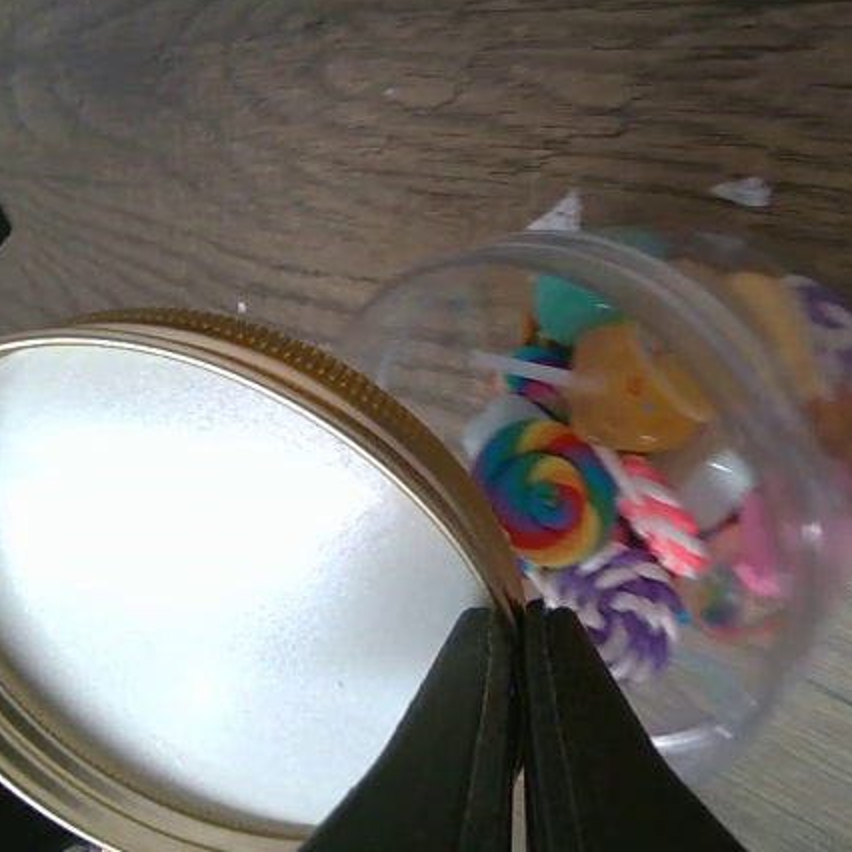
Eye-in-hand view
(1) To make space for a caption beside the jar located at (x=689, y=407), away from the lid, should the image be padded on the left or right edge?
Solution: right
(2) If the jar's image x-coordinate (increasing rightward) were mistakenly reported using the lid's, would the value be too large or too small?
Solution: too small
